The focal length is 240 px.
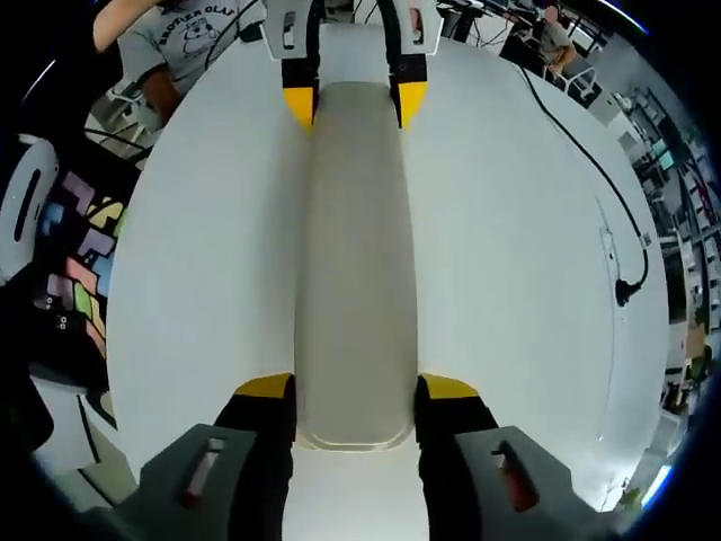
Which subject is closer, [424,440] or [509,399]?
[424,440]

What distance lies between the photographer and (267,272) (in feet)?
0.484

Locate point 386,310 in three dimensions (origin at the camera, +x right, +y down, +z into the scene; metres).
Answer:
(0.012, 0.017, 0.096)

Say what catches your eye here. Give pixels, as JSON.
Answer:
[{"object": "cable", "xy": [613, 192]}, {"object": "grey T-shirt", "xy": [186, 45]}]

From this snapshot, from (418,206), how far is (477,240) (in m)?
0.052

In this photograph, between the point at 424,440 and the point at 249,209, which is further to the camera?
the point at 249,209

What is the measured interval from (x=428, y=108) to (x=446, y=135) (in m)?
0.044

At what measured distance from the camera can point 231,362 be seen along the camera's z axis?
131 millimetres

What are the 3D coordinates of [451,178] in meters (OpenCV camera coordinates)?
(0.078, -0.076, 0.177)

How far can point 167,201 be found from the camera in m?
0.156

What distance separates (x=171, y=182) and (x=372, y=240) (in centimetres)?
20.4

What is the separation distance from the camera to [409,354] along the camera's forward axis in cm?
9.3

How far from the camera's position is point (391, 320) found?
95 millimetres

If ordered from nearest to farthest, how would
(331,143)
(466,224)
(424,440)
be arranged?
1. (424,440)
2. (331,143)
3. (466,224)

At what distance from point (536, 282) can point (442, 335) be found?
0.103 m

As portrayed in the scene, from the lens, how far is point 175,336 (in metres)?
0.131

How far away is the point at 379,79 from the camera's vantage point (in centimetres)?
21.1

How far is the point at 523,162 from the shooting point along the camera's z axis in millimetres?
194
